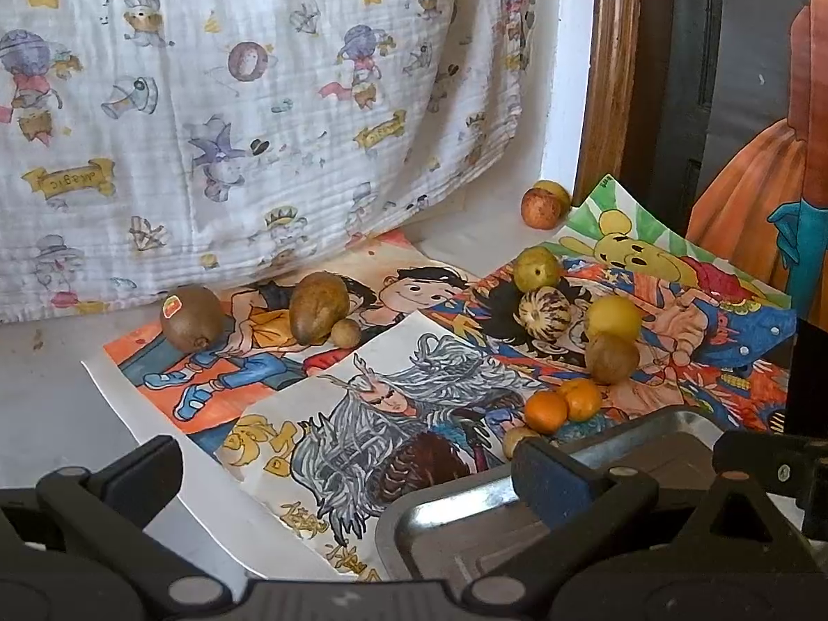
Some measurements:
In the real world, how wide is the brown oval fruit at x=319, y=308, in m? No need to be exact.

0.05 metres

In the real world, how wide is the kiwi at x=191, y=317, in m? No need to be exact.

0.06 metres

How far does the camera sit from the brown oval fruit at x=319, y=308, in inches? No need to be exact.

18 inches

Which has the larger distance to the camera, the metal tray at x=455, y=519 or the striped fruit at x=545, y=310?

the striped fruit

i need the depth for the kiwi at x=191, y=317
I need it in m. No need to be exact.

0.42 metres

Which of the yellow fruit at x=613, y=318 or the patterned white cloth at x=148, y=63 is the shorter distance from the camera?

the patterned white cloth

